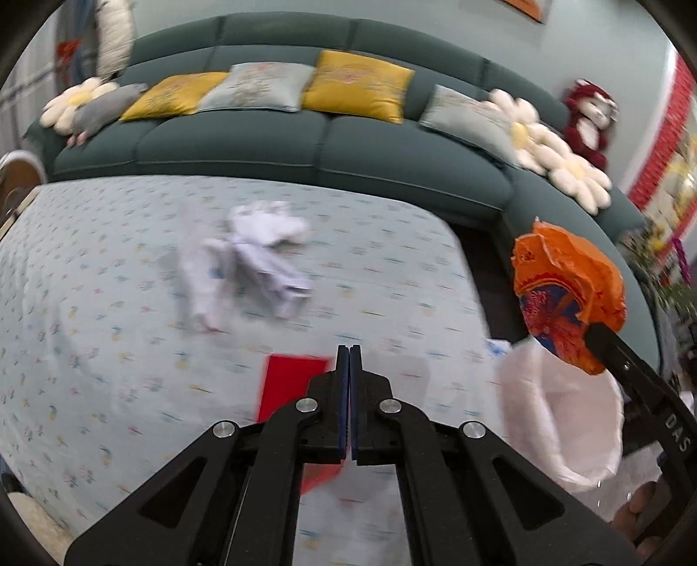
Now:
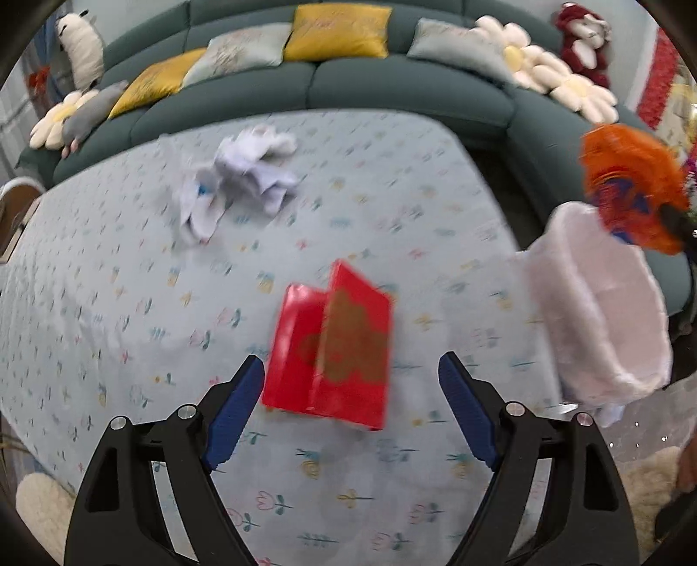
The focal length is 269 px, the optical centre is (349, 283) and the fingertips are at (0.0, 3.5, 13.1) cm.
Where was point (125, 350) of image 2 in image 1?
[132, 424]
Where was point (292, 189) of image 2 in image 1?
[305, 292]
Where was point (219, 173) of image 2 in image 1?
[233, 259]
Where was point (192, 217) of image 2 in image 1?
[203, 302]
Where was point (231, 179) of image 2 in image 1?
[243, 268]
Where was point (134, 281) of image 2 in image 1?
[139, 351]
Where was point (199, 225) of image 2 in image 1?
[210, 313]
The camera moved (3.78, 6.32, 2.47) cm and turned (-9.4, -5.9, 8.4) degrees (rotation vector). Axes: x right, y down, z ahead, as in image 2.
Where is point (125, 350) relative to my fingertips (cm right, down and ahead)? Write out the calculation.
In image 1: (132, 424)
Lens distortion: significant, but it mostly cancels in the depth
With the camera's turn undone = (132, 424) rotated by (9.4, 5.9, -8.4) degrees = (204, 388)
Disparity in x = 204 − 125 = 79 px
Pixels from centre = 204 − 349 = -145 px
Depth = (focal length × move right − pixels from centre × move ahead) / disparity = (269 × 3.78 − (-145) × 2.47) / 79 = (1016.82 − (-358.15)) / 79 = 1374.97 / 79 = 17.4 cm
Right of the camera ≈ -20.3 cm
Down from the camera ≈ 6.2 cm
From the fingertips = (right, down, depth) − fingertips = (-20.3, 6.2, 17.4) − (0.0, 3.5, 13.1) = (-20.3, 2.7, 4.3) cm
Between the fingers? no
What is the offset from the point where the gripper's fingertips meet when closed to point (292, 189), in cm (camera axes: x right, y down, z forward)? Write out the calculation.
In image 1: (305, 292)
Lens distortion: too large to triangulate
Depth by eye ≈ 25.7 cm
Right of the camera ≈ -5.8 cm
Down from the camera ≈ -9.5 cm
From the fingertips = (right, down, depth) − fingertips = (-5.8, -9.5, 25.7) − (0.0, 3.5, 13.1) = (-5.8, -13.0, 12.6) cm
Between the fingers? no
